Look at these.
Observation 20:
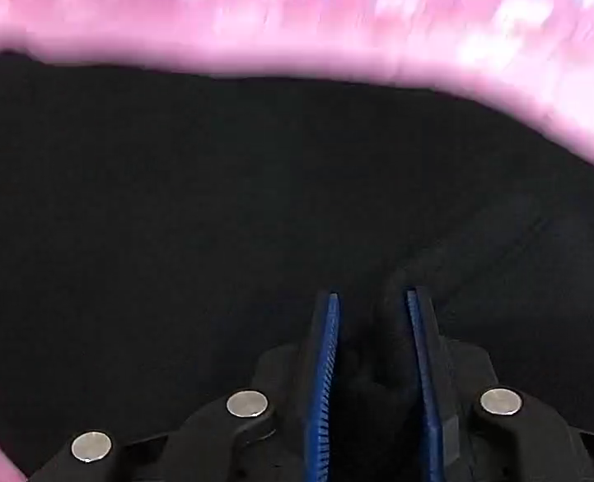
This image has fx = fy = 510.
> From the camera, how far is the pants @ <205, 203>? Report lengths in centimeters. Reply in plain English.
Close to 20.7 cm.
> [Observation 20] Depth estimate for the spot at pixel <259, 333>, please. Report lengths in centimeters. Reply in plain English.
It's roughly 17.0 cm from the lens.
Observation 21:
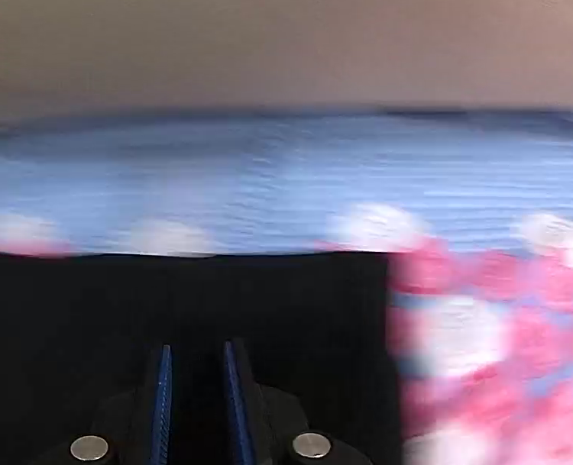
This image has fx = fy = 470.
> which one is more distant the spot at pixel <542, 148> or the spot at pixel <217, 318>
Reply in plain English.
The spot at pixel <542, 148> is the farther one.
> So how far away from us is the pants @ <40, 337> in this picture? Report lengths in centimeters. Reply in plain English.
I'd say 15.6 cm.
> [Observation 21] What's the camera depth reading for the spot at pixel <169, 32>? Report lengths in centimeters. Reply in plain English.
About 15.1 cm.
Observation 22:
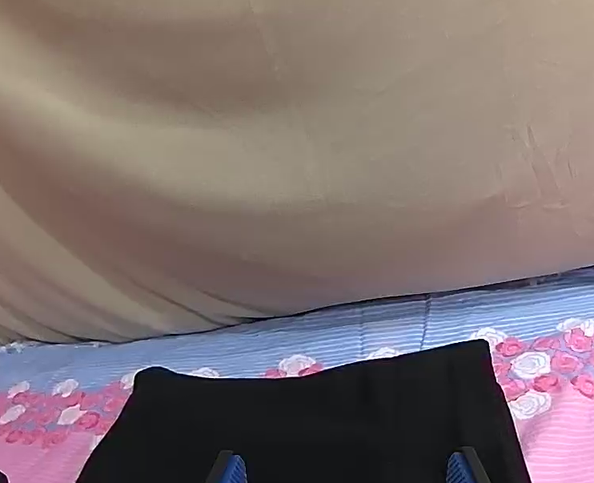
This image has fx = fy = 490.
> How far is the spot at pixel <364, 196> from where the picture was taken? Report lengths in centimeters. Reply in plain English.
Estimated at 41.8 cm.
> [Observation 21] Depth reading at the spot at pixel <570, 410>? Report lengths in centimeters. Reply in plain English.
I'd estimate 15.4 cm.
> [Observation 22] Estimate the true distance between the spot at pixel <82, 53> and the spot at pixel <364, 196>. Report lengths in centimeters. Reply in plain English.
Roughly 28.8 cm in a straight line.
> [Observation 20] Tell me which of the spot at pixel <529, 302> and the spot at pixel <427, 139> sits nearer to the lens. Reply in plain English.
The nearer one is the spot at pixel <529, 302>.
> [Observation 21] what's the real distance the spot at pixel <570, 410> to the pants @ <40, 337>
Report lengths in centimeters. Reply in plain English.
Straight line: 20.8 cm.
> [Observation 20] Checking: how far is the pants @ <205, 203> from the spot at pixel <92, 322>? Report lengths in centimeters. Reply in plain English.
It's about 6.7 cm.
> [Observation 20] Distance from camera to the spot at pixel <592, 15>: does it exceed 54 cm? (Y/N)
N
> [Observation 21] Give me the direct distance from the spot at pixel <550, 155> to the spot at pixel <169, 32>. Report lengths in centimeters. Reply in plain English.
roughly 20.7 cm
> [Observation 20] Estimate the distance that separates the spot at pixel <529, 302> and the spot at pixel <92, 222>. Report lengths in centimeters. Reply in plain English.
I'd say 17.6 cm.
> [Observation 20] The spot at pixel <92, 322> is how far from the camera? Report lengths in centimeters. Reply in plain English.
Maybe 18.3 cm.
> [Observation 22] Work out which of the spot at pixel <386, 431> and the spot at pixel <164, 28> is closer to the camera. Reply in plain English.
Pretty sure it's the spot at pixel <386, 431>.
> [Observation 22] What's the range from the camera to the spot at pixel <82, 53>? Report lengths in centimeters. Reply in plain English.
Its depth is about 40.5 cm.
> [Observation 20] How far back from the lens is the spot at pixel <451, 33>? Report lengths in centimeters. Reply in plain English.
Close to 29.8 cm.
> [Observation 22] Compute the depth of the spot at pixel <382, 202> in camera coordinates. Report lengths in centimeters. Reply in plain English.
41.8 cm, roughly.
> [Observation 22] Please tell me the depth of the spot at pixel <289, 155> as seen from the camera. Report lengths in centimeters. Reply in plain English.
I'd say 41.2 cm.
